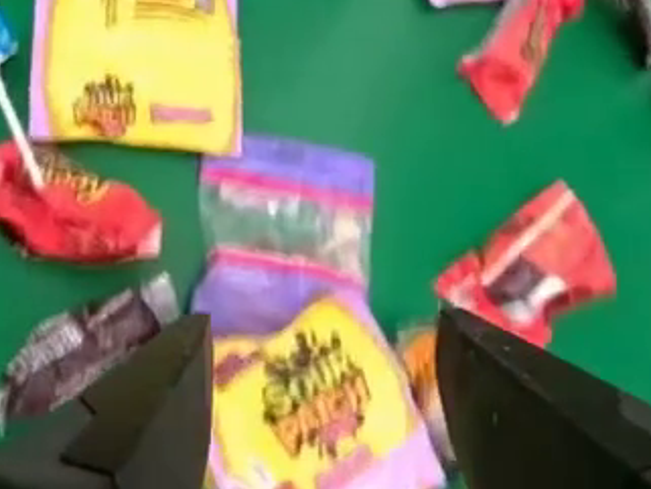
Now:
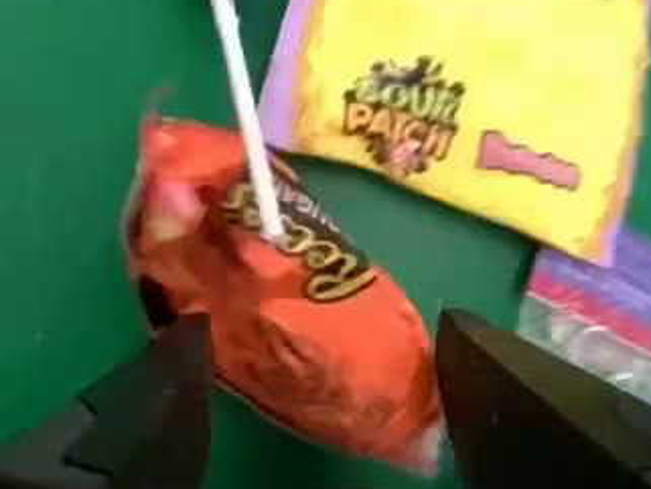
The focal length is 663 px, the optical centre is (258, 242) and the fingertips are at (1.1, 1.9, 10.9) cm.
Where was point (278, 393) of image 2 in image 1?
[72, 253]
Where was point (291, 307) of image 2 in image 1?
[70, 210]
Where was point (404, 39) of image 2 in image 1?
[97, 68]
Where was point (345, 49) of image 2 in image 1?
[67, 81]
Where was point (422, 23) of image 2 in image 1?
[105, 58]
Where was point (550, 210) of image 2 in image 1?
[200, 134]
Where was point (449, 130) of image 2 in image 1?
[132, 109]
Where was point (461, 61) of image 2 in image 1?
[129, 72]
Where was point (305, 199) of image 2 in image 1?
[65, 161]
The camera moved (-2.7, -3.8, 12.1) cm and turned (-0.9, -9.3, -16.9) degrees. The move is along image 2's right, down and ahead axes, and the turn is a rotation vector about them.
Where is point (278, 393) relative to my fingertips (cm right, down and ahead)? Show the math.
Same point in image 1: (72, 253)
Lens distortion: small
Corrected for the turn = (72, 253) rotated by (0.9, 9.3, 16.9) degrees = (189, 205)
Disparity in y = 205 - 393 = -188 px
Pixels from centre = 205 - 242 = -37 px
Depth = (focal length × move down - pixels from centre × move ahead) / disparity = (663 × (-3.8) - (-37) × 12.1) / (-188) = (-2519.4 - (-447.7)) / (-188) = -2071.7 / (-188) = 11.0 cm
Right of the camera = (x - centre x) × depth / focal length = (278 - 258) × 11.0 / 663 = 0.3 cm
Down from the camera = (y - centre y) × depth / focal length = (393 - 242) × 11.0 / 663 = 2.5 cm
From the fingertips = (right, down, depth) - fingertips = (0.3, 2.5, 11.0) - (1.1, 1.9, 10.9) = (-0.8, 0.6, 0.1) cm
Would closing now pinch that exact spot? yes
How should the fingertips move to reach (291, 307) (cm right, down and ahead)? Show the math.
Same point in image 1: (70, 210)
Lens distortion: small
Corrected for the turn = (70, 210) rotated by (0.9, 9.3, 16.9) degrees = (199, 165)
Disparity in y = 165 - 307 = -142 px
Pixels from centre = 165 - 242 = -77 px
Depth = (focal length × move down - pixels from centre × move ahead) / disparity = (663 × (-3.8) - (-77) × 12.1) / (-142) = (-2519.4 - (-931.7)) / (-142) = -1587.7 / (-142) = 11.2 cm
Right of the camera = (x - centre x) × depth / focal length = (291 - 258) × 11.2 / 663 = 0.6 cm
Down from the camera = (y - centre y) × depth / focal length = (307 - 242) × 11.2 / 663 = 1.1 cm
From the fingertips = (right, down, depth) - fingertips = (0.6, 1.1, 11.2) - (1.1, 1.9, 10.9) = (-0.5, -0.8, 0.3) cm
Would closing now pinch that exact spot? maybe
